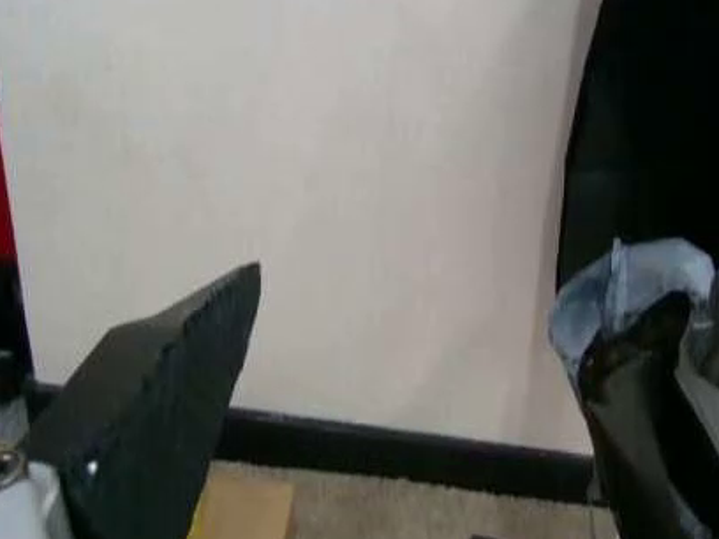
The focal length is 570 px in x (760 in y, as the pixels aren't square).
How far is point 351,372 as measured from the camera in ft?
1.964

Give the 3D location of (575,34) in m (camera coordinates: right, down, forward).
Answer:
(0.186, -0.151, 0.470)

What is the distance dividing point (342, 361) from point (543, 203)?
0.774ft

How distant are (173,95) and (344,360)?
24.5 cm

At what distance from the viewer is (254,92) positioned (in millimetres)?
510

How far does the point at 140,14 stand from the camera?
19.58 inches

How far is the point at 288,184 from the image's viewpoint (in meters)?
0.535

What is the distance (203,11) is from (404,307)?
26.6 cm

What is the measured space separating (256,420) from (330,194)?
0.210 m

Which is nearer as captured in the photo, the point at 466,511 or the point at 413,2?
the point at 413,2

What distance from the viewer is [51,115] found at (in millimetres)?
532

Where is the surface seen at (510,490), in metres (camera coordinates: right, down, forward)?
(0.173, 0.190, 0.629)

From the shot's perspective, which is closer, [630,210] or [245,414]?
[630,210]

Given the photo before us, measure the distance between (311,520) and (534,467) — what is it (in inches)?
9.85

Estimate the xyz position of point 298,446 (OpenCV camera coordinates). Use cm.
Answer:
(-6.3, 14.5, 62.8)

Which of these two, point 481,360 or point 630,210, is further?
point 481,360

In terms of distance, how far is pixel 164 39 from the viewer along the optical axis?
19.76 inches

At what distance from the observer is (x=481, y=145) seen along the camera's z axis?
0.507 m

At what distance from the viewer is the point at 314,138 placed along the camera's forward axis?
51.9cm

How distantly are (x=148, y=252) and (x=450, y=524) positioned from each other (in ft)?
1.204

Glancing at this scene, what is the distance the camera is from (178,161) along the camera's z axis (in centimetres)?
53.7
